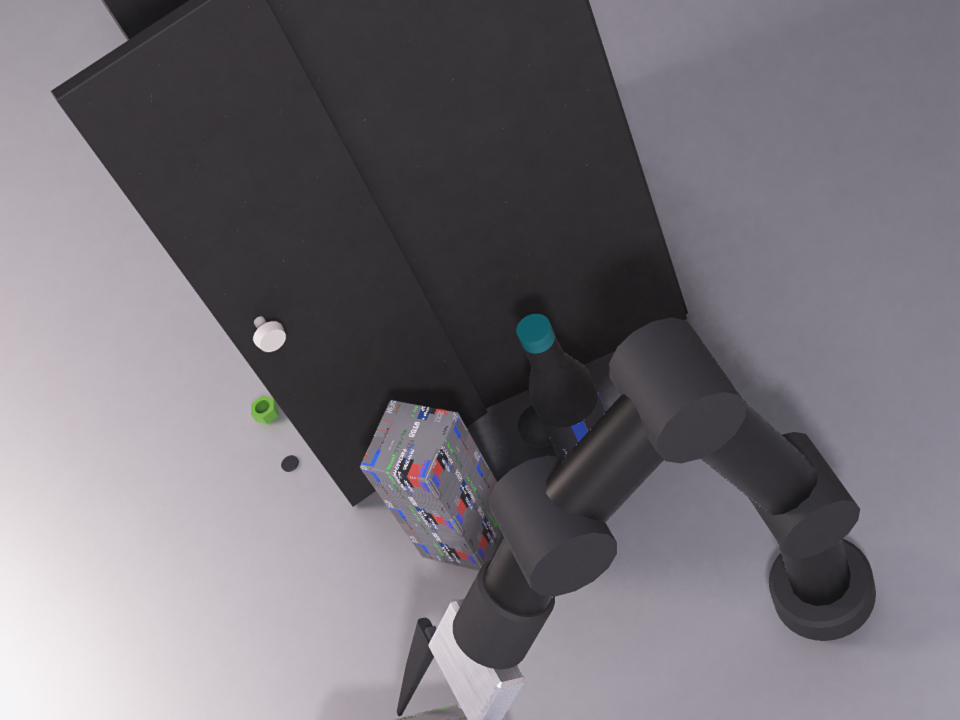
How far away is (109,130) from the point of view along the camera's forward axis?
3.813 feet

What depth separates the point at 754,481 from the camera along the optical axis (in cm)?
116.6

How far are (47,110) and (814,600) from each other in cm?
125.7

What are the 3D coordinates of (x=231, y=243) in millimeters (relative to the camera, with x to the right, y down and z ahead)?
(-203, -95, 1292)

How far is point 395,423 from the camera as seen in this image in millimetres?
1418

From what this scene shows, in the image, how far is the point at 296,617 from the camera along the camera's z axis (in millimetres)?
1547

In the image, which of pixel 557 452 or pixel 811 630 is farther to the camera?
pixel 557 452

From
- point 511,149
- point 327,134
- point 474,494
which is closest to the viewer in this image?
point 327,134

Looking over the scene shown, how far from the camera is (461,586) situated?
1.513 meters

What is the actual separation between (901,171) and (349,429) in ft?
2.066

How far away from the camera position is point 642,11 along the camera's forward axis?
1878 millimetres

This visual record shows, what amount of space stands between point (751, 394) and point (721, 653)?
270 mm

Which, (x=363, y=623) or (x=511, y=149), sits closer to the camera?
(x=511, y=149)

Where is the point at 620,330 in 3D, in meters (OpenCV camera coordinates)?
(0.141, -0.030, 1.592)

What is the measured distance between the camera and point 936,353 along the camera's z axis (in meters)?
1.505

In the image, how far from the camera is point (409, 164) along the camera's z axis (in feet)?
4.386

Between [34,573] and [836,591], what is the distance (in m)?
0.839
